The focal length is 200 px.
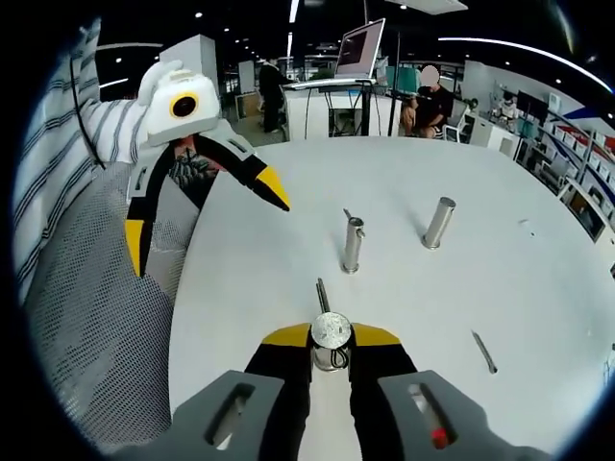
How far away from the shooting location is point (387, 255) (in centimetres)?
22.1

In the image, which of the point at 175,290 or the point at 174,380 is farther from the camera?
the point at 175,290

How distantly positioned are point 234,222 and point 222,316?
143 millimetres

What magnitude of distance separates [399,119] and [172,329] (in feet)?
7.52

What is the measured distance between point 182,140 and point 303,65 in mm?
5042

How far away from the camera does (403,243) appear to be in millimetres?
234

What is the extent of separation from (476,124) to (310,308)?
3629 millimetres

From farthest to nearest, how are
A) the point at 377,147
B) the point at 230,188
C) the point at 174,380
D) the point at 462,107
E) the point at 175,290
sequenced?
the point at 462,107, the point at 377,147, the point at 230,188, the point at 175,290, the point at 174,380

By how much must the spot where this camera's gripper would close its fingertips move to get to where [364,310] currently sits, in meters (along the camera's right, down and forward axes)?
(0.036, 0.007, 0.049)

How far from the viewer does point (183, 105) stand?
119 mm

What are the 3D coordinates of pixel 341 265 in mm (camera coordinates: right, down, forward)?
(22, 32, 214)

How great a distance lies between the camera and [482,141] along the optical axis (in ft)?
7.01

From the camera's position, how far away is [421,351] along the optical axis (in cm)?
14.0

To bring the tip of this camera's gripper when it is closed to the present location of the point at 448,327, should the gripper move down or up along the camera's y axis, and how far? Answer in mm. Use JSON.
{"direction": "down", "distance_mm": 27}

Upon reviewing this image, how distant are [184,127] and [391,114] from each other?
6.151 feet

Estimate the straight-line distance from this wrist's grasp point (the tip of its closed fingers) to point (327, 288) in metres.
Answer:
0.07

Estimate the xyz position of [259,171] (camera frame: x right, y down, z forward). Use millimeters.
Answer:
(-60, -63, 189)

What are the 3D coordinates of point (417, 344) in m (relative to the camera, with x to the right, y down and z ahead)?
(0.085, 0.096, 0.146)

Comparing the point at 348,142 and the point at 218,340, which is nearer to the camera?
the point at 218,340

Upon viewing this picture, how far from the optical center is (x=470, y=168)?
0.42 metres

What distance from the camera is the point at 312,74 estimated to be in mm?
3604

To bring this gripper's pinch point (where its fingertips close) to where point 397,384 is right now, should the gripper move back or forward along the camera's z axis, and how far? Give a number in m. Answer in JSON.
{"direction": "back", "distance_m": 0.076}

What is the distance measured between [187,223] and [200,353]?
20.9cm

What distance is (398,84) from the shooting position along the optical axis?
4.379 feet

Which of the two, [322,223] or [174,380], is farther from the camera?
[322,223]

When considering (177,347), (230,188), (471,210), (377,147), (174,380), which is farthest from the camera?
(377,147)

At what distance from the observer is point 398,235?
0.24 metres
